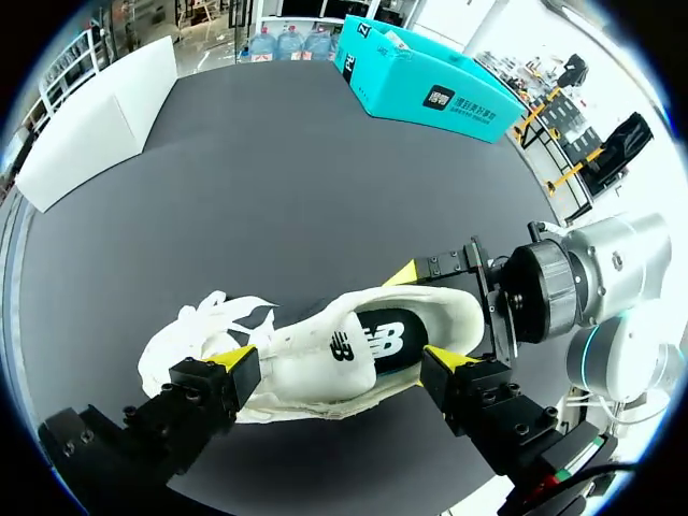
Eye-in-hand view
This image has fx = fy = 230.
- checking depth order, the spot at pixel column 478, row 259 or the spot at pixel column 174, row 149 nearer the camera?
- the spot at pixel column 478, row 259
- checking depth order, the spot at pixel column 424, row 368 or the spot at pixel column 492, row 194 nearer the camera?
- the spot at pixel column 424, row 368
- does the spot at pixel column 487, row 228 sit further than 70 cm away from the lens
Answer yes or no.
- no
